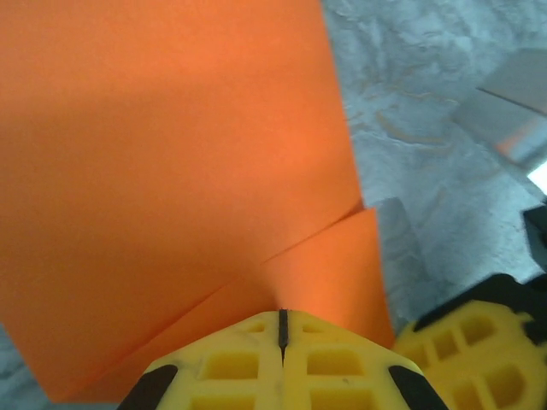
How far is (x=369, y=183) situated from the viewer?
0.117 meters

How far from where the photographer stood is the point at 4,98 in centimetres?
6.1

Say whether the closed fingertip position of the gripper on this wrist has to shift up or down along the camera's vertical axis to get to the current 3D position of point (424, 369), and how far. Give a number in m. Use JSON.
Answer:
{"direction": "down", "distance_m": 0.020}

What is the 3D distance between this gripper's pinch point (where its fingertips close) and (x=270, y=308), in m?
0.007

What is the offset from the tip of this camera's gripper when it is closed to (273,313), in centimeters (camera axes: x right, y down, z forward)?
(-0.2, -0.7, -0.6)

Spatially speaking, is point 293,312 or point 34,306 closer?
point 34,306

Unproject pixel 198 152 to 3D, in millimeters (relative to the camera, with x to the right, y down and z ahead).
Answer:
(-19, -13, 82)

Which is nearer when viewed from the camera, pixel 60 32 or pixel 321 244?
pixel 60 32

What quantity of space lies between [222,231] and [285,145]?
0.100 feet

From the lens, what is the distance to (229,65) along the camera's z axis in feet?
0.279

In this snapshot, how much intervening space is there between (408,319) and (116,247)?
11.4 centimetres

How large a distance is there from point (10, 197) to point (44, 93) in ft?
0.069

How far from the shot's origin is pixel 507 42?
0.170m

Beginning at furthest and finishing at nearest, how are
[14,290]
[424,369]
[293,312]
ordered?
[424,369] → [293,312] → [14,290]

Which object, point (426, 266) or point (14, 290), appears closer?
point (14, 290)

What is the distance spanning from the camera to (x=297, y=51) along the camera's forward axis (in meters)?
0.097

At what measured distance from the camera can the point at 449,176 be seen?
0.146 metres

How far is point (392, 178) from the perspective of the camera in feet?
0.407

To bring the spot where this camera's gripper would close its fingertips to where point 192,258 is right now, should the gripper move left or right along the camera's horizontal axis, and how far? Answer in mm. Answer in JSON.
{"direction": "left", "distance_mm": 22}

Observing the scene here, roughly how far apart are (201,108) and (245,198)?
26 mm

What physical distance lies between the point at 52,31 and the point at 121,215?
0.038 metres

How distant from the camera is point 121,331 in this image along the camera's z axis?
0.244ft

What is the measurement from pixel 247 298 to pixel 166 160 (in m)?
0.042

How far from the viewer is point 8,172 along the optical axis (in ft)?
0.203

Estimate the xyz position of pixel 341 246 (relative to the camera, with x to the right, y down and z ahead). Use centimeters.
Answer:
(2.1, 1.4, 11.1)

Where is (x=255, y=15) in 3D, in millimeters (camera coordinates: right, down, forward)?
(-6, -50, 88)

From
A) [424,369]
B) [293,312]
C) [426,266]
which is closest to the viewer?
[293,312]
